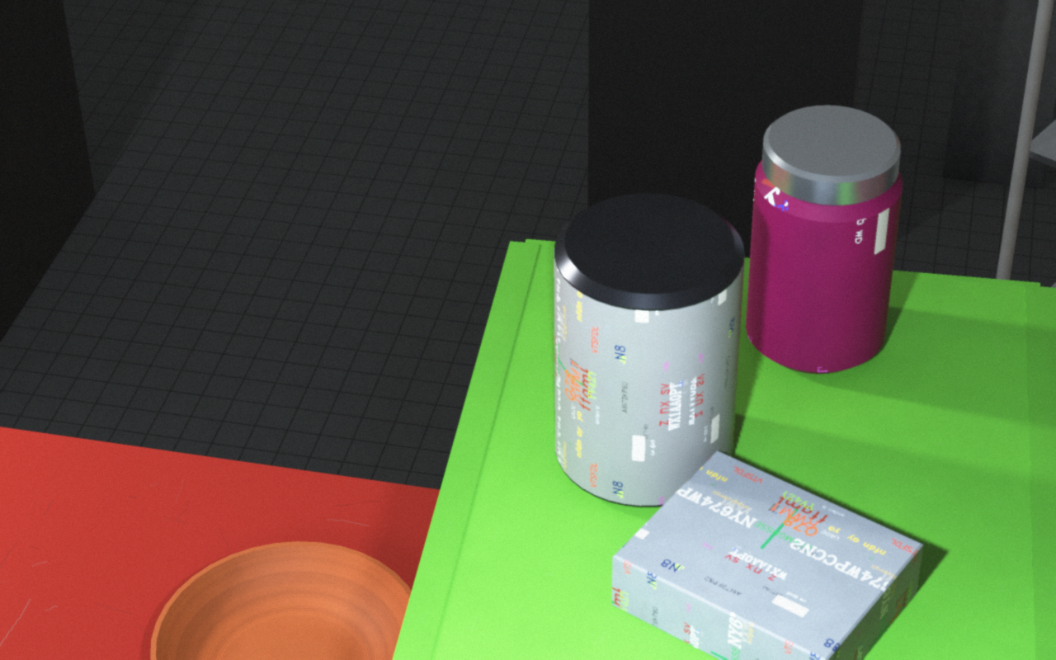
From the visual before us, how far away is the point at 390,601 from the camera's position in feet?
4.01

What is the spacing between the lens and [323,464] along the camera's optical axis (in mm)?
2570

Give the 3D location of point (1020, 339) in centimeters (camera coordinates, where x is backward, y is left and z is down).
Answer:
(-96.5, -21.9, 0.4)

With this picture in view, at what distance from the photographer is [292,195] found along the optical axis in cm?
300.3

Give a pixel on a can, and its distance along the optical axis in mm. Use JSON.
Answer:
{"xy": [645, 345], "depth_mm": 825}

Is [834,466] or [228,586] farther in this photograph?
[228,586]

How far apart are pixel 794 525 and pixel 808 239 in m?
0.13

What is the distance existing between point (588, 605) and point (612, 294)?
0.12 metres

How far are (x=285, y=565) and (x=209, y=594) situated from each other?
0.05 m

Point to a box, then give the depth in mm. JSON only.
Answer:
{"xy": [764, 569], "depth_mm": 816}

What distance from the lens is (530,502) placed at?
0.89 metres

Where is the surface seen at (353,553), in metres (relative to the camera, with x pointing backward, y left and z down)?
(-1.241, 0.100, 0.128)

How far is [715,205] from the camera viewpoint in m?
2.80

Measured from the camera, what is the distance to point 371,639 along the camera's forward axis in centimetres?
121.9

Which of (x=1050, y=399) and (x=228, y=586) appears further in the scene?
(x=228, y=586)

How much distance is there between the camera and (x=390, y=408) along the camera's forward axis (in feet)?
8.68

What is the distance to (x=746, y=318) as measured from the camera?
0.96 m

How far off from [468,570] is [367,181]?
7.214 ft
